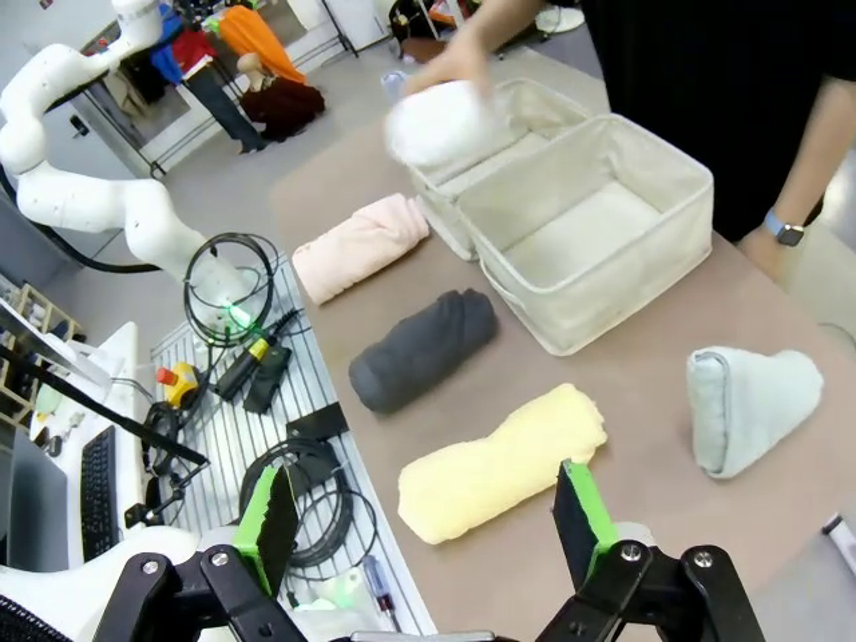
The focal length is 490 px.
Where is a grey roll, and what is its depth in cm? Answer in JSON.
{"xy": [421, 351], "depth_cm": 61.1}
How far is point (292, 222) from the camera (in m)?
1.002
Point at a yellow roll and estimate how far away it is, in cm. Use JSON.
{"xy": [502, 462], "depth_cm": 48.9}
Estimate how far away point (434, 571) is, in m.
0.519
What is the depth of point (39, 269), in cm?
373.8
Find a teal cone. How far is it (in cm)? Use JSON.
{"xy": [749, 403], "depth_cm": 37.0}
